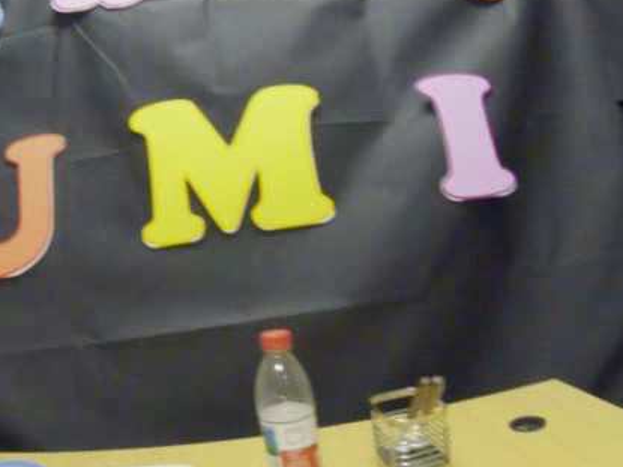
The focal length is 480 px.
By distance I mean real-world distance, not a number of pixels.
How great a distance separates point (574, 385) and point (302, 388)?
744mm

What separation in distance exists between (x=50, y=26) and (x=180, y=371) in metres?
0.923

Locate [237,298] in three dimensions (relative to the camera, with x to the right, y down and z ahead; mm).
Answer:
(-137, 135, 886)

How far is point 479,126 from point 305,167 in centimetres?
37.9

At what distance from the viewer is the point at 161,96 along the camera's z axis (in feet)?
2.994

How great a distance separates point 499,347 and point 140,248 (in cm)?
75.7

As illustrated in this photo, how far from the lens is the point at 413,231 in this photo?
93.1 cm

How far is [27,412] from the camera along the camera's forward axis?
0.766m

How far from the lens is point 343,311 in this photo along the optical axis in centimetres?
90.4

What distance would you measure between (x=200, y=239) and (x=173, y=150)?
20.7 cm

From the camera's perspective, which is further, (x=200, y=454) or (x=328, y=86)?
(x=328, y=86)

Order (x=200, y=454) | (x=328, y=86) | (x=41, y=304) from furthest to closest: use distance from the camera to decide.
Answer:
1. (x=328, y=86)
2. (x=41, y=304)
3. (x=200, y=454)

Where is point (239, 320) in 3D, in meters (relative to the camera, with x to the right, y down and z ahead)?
(-0.135, 0.182, 0.878)

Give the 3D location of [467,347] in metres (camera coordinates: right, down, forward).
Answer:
(0.319, 0.263, 0.929)

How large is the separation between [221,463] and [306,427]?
0.250m

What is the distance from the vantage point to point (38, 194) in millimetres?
855

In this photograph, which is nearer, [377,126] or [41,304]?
[41,304]

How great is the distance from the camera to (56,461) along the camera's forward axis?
0.659 meters

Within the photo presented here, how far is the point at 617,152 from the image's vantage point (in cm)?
93.3

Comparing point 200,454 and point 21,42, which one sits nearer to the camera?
point 200,454

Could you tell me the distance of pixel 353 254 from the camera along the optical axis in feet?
3.018

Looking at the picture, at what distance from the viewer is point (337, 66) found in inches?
37.88

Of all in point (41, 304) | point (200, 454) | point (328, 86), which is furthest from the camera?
point (328, 86)
